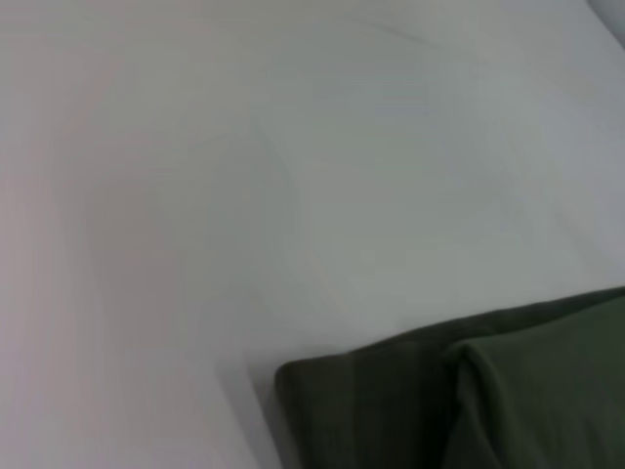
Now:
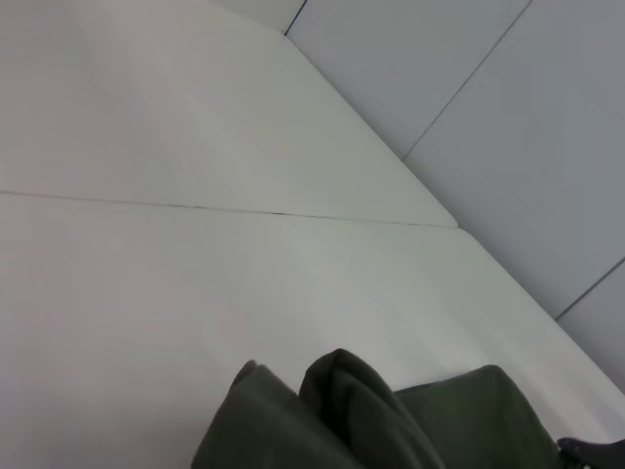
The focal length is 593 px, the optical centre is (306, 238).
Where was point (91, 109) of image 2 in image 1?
out of view
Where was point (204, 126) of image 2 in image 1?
out of view
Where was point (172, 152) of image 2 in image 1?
out of view
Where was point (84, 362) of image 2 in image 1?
[303, 158]
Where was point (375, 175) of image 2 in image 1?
[596, 54]
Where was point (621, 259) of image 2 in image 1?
out of view
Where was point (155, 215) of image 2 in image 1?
[370, 35]
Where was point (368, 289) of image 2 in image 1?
[593, 166]
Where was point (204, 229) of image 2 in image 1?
[419, 61]
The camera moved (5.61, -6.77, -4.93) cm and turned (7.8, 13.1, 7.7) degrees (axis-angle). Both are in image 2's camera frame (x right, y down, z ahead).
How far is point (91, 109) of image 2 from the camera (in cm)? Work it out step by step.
Match in image 1: out of view, so can't triangulate
Depth: about 58.1 cm
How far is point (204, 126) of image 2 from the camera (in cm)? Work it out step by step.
Match in image 1: out of view, so can't triangulate
Depth: about 70.7 cm
